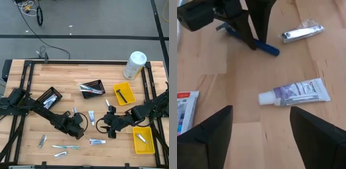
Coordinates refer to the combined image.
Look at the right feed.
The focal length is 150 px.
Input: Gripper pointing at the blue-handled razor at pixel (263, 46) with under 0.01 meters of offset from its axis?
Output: No.
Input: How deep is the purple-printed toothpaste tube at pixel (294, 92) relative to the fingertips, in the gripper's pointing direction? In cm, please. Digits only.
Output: 9.1
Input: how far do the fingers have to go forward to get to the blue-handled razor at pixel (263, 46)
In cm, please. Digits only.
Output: 16.1
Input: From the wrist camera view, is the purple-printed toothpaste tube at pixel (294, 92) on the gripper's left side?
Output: No.
